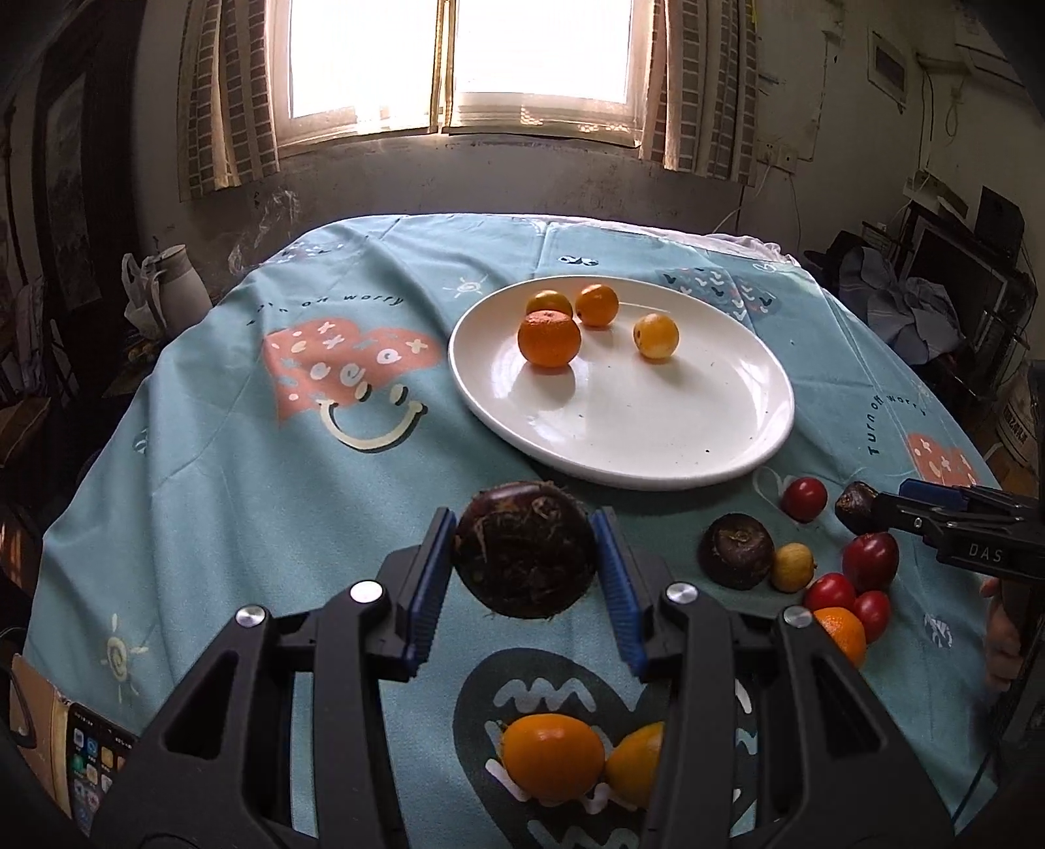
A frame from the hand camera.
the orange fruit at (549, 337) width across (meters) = 0.05
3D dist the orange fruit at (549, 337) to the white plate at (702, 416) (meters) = 0.12
